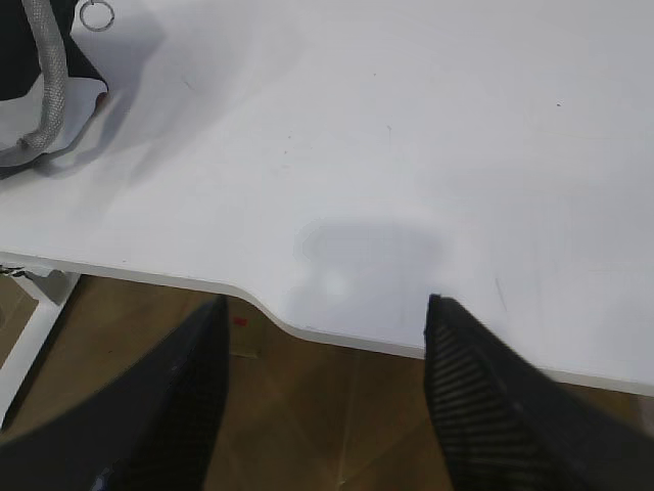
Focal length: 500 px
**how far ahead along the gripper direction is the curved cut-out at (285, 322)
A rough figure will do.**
Still 7 inches.

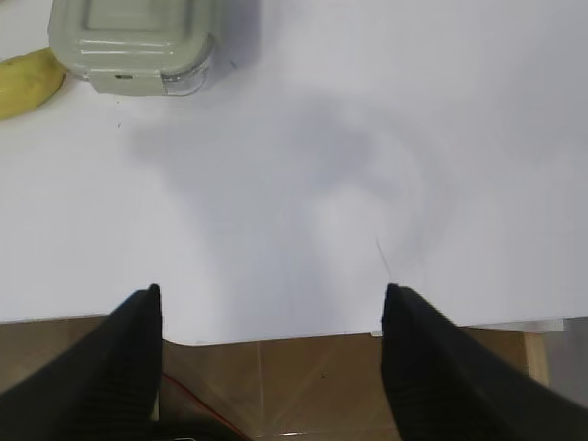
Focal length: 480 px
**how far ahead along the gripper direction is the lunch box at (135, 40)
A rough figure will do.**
Still 8 inches.

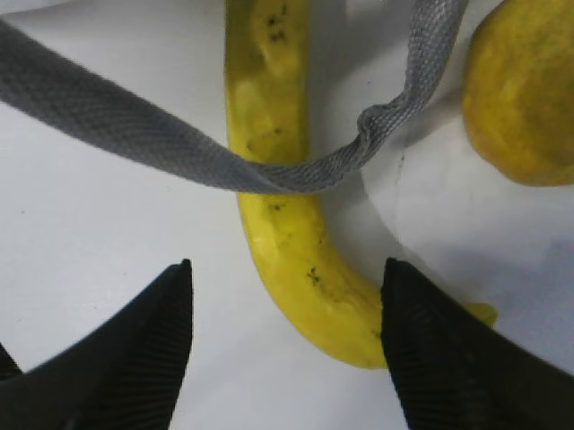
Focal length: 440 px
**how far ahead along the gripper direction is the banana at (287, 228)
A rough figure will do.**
Still 2 inches.

